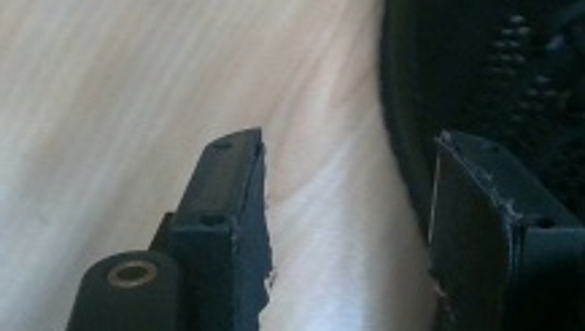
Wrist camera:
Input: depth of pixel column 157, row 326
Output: 6.4 centimeters
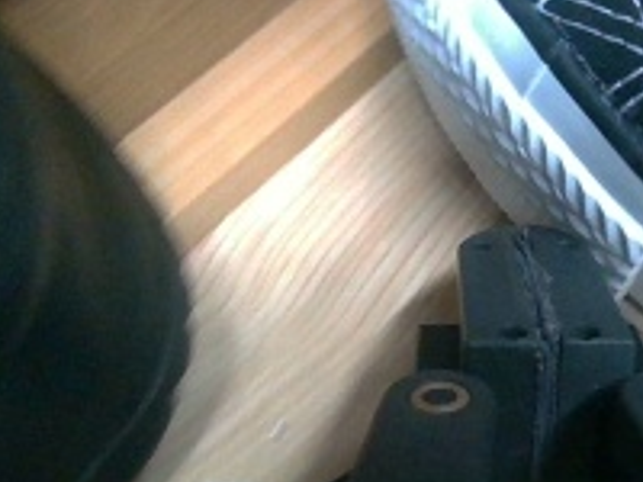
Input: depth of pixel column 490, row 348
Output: 7.4 centimeters
